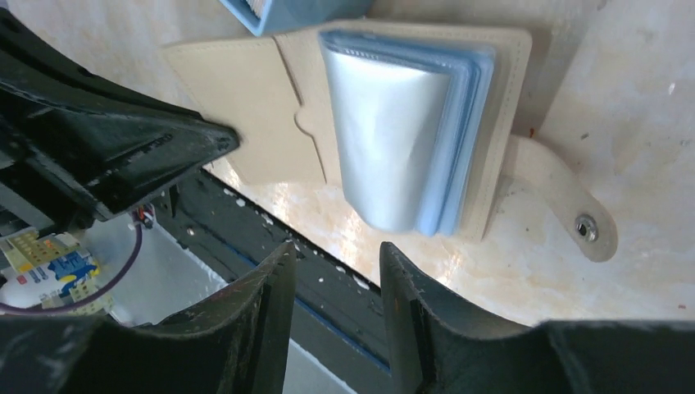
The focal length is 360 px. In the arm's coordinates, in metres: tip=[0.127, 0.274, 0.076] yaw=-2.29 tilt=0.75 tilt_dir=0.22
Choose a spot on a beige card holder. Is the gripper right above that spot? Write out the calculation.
Beige card holder: at (254, 81)
Spot straight below the gripper: (388, 211)
Gap right in the image: about -0.073 m
Gap up in the image: about 0.059 m
Image right, in the arm's axes = (cos(yaw), sin(yaw)) = (cos(-2.29), sin(-2.29)) = (-0.659, -0.752)
Image up, in the arm's axes = (-sin(yaw), cos(yaw)) = (0.752, -0.659)
Move = gap right * image right + gap up * image up = -0.073 * (-0.659, -0.752) + 0.059 * (0.752, -0.659) = (0.092, 0.016) m
New position = tip + move = (0.127, 0.274) + (0.092, 0.016) = (0.219, 0.290) m
Length of the move = sqrt(0.092^2 + 0.016^2) = 0.093 m
Lined up (within 0.02 m)? 0.093 >= 0.02, so no
